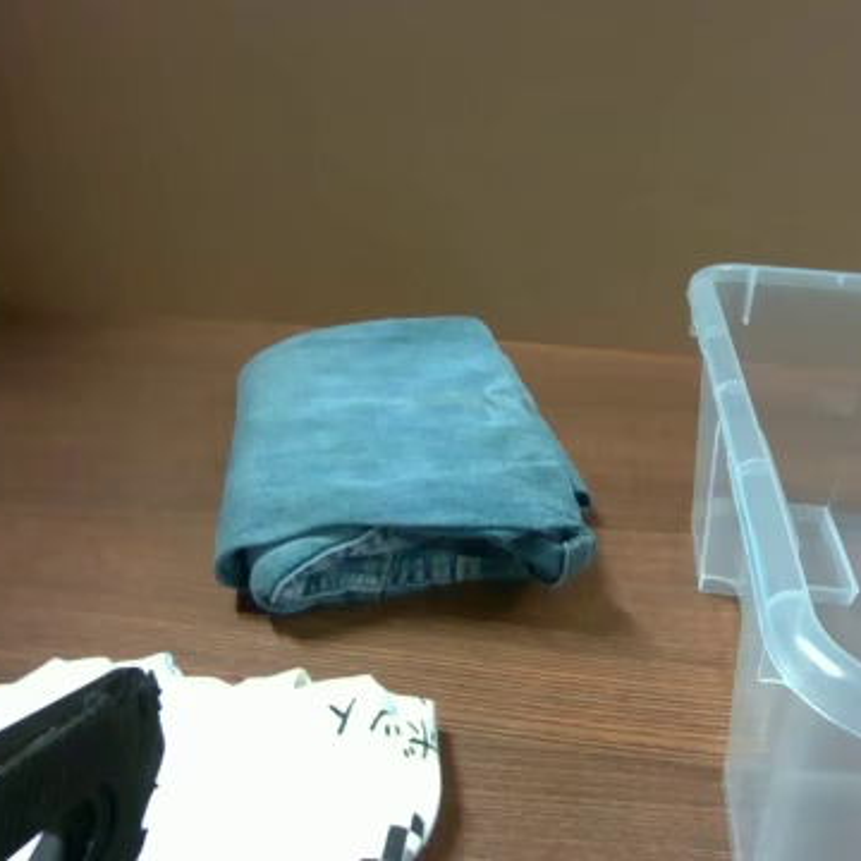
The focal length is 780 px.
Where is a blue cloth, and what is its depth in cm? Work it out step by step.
Pixel: (405, 481)
Opposite edges: (227, 479), (555, 441)
Size in pixels = √((555 − 227)² + (479 − 441)²) = 330 px
True size ≈ 16.3 cm
Depth = focal length × true size ÷ size in pixels = 780 × 16.3 ÷ 330 = 38.5 cm
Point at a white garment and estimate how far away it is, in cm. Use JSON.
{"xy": [297, 776], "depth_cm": 24.3}
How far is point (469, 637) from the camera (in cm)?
34.0
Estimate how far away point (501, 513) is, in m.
0.338
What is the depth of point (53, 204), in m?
0.606
